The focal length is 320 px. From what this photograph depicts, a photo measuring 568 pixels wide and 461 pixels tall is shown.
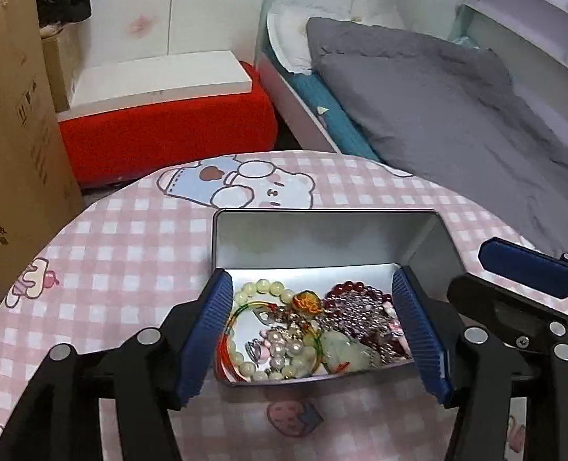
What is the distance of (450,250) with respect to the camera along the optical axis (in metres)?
0.183

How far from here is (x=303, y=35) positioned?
1036 millimetres

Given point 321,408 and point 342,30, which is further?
point 342,30

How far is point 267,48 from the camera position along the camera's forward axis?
1.114 metres

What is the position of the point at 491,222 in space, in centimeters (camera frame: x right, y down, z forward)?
(22.3, -0.3, 29.8)

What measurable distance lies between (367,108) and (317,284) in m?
0.739

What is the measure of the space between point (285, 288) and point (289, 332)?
0.035m

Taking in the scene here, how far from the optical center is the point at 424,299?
0.093 meters

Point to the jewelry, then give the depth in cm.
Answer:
(311,334), 19.7 cm

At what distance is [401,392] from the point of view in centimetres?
18.4

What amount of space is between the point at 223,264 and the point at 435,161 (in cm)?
66.7

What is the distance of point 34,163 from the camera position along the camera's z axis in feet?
1.857

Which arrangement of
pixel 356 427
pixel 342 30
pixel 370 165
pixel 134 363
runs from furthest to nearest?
pixel 342 30
pixel 370 165
pixel 356 427
pixel 134 363

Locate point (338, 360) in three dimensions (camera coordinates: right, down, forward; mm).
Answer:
(32, 81, 187)

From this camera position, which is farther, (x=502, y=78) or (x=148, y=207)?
(x=502, y=78)

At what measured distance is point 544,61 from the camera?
1.011 m

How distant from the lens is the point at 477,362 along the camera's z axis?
0.210 feet

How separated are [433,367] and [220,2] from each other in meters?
1.318

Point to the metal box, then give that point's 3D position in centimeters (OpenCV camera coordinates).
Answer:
(326, 235), at (2.7, 0.3, 20.1)
